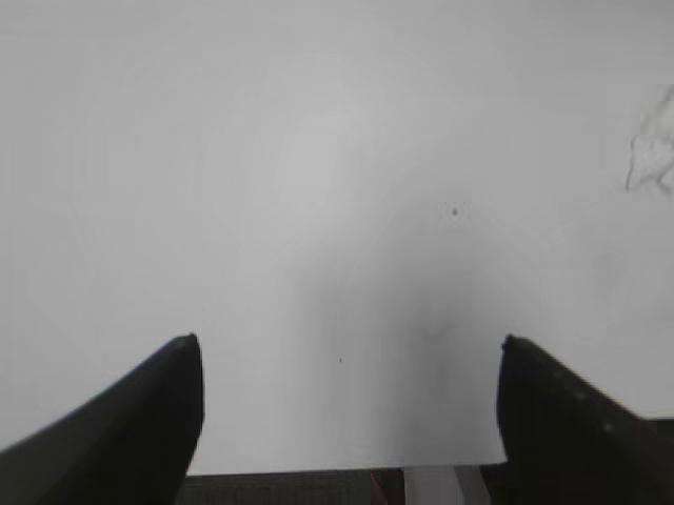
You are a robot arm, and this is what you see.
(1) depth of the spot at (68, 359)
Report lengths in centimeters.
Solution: approximately 33.1 centimeters
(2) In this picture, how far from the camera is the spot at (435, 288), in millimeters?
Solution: approximately 325 millimeters
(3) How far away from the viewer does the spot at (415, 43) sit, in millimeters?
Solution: approximately 322 millimeters
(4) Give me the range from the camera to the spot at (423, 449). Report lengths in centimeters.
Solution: approximately 32.3 centimeters
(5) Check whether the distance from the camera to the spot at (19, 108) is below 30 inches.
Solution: yes
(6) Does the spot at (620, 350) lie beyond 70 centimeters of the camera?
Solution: no
